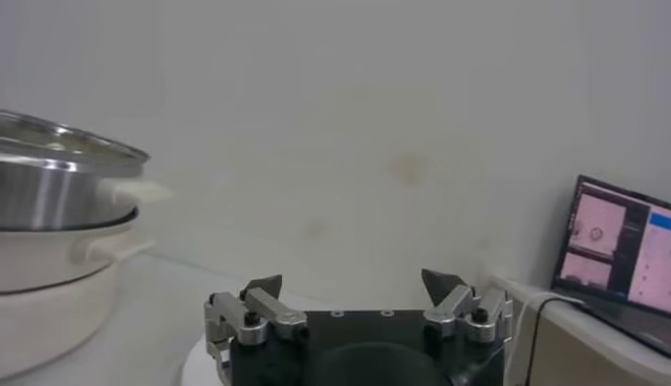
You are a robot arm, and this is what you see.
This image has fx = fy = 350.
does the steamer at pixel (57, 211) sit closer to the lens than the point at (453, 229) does Yes.
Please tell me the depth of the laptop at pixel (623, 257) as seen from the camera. 71.9 centimetres.
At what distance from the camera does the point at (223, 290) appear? 63.1 centimetres.
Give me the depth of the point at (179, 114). 68.1 centimetres.
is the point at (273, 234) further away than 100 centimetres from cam No.
